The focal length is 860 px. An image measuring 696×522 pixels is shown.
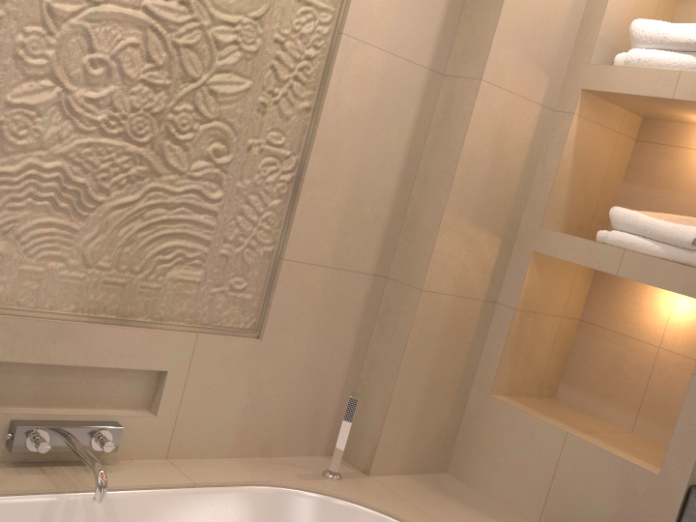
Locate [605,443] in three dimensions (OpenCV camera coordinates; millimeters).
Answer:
(764, 542, 2575)

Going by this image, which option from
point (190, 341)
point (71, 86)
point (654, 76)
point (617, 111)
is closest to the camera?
point (71, 86)

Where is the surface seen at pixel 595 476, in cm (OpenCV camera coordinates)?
(71, 62, 250)

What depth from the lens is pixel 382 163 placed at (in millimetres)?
2560

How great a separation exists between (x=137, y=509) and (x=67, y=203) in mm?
770

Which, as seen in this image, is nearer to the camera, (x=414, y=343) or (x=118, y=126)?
(x=118, y=126)

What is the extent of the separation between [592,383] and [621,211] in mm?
657

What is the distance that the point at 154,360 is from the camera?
2.21 meters

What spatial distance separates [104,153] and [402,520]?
1.27 metres

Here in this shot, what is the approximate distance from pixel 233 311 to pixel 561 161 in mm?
1147

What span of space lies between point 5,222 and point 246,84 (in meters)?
0.71

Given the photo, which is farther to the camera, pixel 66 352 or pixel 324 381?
pixel 324 381

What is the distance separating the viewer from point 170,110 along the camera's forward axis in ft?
6.91

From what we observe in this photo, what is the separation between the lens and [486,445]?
9.14 feet

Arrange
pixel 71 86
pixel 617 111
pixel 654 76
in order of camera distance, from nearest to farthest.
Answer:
1. pixel 71 86
2. pixel 654 76
3. pixel 617 111

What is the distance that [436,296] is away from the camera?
104 inches

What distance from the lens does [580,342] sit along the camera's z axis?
9.90 ft

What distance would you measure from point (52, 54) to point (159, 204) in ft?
1.46

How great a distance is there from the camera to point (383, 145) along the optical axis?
8.34ft

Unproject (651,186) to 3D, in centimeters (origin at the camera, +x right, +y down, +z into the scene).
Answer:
(101, -25, 291)

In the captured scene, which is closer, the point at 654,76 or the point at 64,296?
the point at 64,296

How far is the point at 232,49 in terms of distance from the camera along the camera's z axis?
217 cm

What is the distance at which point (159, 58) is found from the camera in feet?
6.73
